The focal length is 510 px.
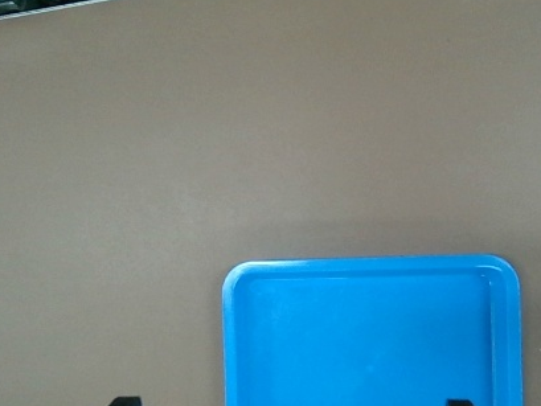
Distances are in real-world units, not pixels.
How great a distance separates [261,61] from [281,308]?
29.7cm

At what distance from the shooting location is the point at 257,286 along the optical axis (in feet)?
1.999

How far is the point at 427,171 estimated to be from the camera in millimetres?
589

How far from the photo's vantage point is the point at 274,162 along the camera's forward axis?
2.034 ft

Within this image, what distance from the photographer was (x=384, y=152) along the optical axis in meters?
0.599

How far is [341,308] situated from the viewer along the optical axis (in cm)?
59.2

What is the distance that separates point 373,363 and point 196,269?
0.239m

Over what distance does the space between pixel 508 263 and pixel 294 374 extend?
10.90 inches

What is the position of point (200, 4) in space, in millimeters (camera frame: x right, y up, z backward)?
(-83, 240, -650)

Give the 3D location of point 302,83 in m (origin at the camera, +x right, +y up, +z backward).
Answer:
(0.039, 0.142, -0.621)

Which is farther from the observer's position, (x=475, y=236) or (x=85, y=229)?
(x=85, y=229)

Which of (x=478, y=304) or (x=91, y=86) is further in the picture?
(x=91, y=86)

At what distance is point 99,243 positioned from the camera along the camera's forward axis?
25.51 inches

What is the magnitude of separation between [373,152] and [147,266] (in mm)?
305

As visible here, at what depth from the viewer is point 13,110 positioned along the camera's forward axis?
679 millimetres

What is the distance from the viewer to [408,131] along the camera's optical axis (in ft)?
1.958

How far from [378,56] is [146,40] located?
28.5 cm

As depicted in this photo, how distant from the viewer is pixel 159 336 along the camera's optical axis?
0.628 m

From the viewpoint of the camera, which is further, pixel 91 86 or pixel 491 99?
pixel 91 86

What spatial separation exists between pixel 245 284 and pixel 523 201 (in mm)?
338

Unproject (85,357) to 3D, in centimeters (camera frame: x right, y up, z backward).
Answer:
(-22.5, -19.0, -64.1)
